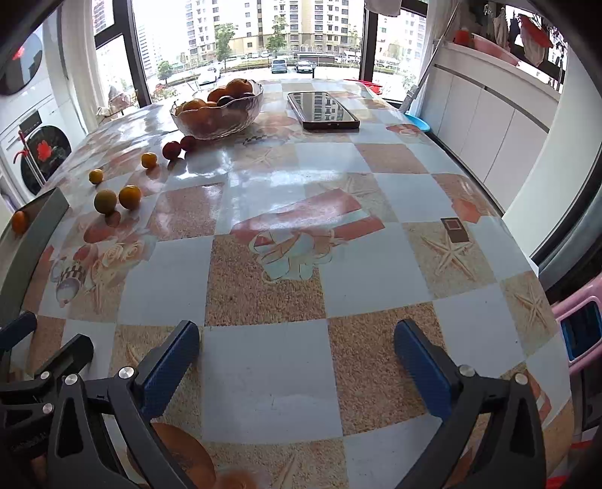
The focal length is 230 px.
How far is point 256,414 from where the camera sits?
0.09 metres

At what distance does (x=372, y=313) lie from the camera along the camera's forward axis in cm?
11.8

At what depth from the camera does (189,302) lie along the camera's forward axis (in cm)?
12.2

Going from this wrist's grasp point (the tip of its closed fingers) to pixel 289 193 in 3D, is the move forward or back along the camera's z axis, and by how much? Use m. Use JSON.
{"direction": "forward", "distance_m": 0.046}

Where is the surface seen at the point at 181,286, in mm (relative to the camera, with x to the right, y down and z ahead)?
(-69, 18, 129)

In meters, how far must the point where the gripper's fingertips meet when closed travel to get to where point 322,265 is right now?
0.04

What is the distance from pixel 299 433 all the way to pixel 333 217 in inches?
5.30

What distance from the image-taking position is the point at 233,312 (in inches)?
4.71

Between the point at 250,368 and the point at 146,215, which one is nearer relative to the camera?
the point at 250,368

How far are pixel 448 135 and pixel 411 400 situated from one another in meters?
1.76

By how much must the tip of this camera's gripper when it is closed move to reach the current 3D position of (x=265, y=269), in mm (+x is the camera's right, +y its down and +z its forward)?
(-18, -29, 6)

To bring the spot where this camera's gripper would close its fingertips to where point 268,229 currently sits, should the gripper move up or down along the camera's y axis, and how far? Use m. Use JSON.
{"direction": "up", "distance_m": 0.055}

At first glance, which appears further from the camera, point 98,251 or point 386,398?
point 98,251

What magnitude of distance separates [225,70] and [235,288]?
3468mm

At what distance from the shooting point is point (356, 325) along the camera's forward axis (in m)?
0.11

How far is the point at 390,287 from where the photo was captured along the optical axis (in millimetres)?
127

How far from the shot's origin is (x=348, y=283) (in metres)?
0.13

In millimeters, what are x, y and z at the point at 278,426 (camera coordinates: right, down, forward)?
(-8, 77, 85)

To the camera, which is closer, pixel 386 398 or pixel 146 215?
pixel 386 398

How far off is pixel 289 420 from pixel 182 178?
215 millimetres

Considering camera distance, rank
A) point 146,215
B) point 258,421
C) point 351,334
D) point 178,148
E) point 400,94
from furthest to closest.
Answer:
point 400,94 → point 178,148 → point 146,215 → point 351,334 → point 258,421

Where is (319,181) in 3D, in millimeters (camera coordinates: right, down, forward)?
(20, -63, 184)

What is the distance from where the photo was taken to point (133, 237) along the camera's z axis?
0.506 ft

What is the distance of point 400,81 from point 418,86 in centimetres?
35.8

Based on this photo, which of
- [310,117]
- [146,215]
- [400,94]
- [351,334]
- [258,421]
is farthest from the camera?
[400,94]

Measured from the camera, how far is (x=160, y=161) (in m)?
0.22

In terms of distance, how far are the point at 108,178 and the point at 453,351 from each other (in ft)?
1.29
